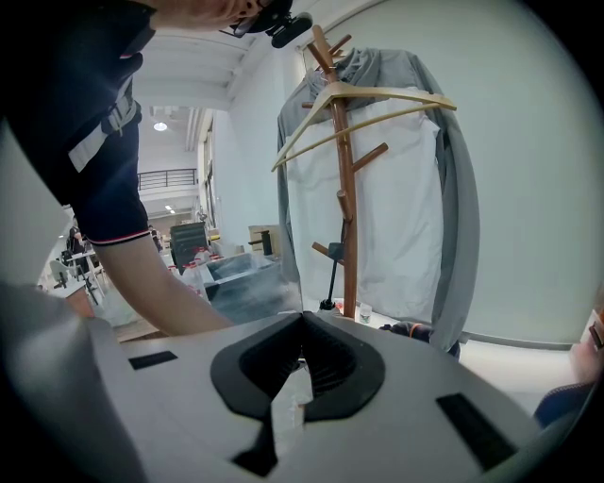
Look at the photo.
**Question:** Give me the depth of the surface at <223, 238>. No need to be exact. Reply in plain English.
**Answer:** The surface at <223, 238> appears at a camera distance of 245 cm.

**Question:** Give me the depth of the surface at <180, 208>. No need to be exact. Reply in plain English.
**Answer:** The surface at <180, 208> appears at a camera distance of 477 cm.

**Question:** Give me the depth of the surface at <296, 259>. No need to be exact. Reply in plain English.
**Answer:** The surface at <296, 259> appears at a camera distance of 45 cm.

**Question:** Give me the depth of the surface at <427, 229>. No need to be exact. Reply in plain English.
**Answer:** The surface at <427, 229> appears at a camera distance of 22 cm.

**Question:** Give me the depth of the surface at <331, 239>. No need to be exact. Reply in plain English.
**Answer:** The surface at <331, 239> appears at a camera distance of 39 cm.

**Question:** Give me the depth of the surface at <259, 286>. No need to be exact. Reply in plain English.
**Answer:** The surface at <259, 286> appears at a camera distance of 68 cm.

